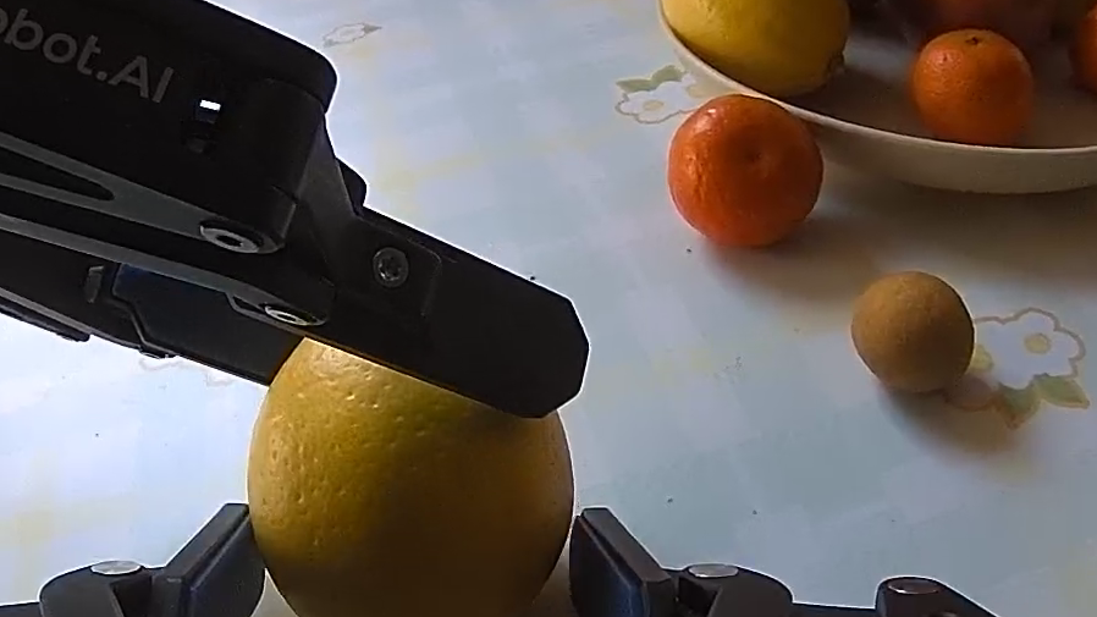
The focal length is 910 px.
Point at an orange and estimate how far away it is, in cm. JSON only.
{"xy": [743, 164], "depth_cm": 20.7}
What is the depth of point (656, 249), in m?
0.234
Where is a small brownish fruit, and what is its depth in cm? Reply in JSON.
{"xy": [913, 335], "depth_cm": 16.5}
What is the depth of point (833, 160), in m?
0.224
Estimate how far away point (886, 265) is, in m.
0.209
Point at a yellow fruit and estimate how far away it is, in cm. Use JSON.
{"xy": [411, 517], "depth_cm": 11.2}
